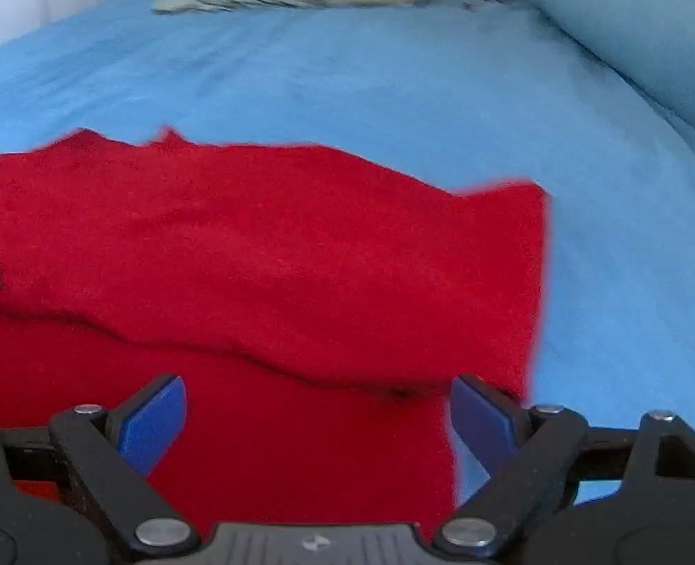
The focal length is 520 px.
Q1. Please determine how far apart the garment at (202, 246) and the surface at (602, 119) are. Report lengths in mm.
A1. approx. 371 mm

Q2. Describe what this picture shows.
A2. A black gripper with two open fingers is held over a piece of folded fabric lying on a larger soft surface.

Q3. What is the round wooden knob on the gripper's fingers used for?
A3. There's no wooden knob; the fingers have blue pads.

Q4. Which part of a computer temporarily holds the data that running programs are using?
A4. RAM

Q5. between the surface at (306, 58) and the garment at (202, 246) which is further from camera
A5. the surface at (306, 58)

